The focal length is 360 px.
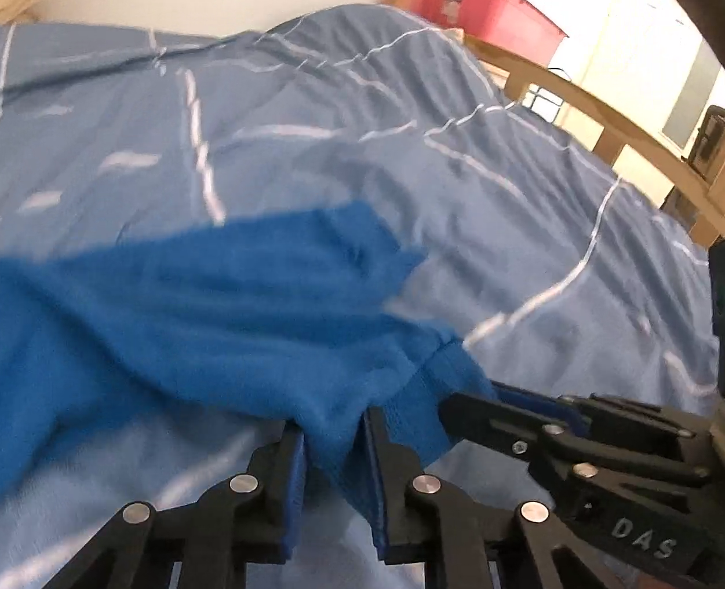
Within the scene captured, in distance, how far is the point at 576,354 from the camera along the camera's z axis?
0.229 meters

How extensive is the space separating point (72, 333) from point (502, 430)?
0.203 m

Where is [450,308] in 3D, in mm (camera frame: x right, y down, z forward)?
(62, 9, 246)

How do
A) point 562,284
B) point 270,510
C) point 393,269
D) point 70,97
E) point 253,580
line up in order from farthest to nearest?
point 70,97
point 562,284
point 393,269
point 253,580
point 270,510

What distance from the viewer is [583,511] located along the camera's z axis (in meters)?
0.076

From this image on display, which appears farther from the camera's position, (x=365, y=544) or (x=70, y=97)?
(x=70, y=97)

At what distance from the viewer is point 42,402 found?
107 millimetres

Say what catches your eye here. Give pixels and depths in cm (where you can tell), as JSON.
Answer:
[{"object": "bed", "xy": [512, 211], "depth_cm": 36.5}, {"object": "pants", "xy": [117, 328]}]

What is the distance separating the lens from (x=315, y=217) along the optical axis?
277 millimetres

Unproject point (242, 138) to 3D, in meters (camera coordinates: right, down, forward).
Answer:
(-0.118, -0.162, 0.325)

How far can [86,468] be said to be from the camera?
0.377 feet

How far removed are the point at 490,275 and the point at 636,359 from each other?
149mm

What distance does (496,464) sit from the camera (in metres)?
0.164

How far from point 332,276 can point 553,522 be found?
0.651ft

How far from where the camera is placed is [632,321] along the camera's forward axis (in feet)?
0.905

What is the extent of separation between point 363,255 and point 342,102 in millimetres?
329

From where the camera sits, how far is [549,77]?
646mm

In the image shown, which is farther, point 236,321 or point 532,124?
point 532,124
